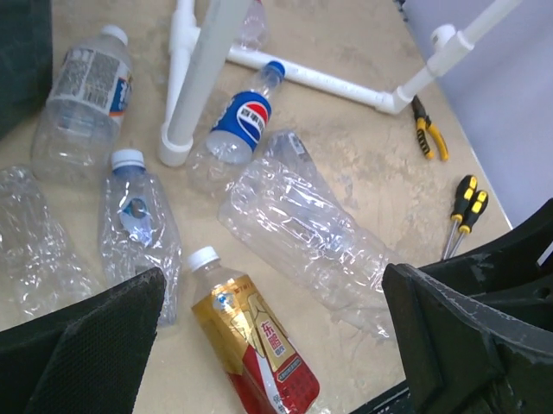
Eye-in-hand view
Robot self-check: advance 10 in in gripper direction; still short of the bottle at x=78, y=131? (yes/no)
No.

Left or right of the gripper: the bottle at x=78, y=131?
Left.

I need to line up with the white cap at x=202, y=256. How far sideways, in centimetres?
Left by 9.0 cm.

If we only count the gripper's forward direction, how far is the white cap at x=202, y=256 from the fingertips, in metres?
0.131 m.

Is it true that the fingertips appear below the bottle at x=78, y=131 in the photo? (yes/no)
Yes.

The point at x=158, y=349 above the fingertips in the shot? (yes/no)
No.

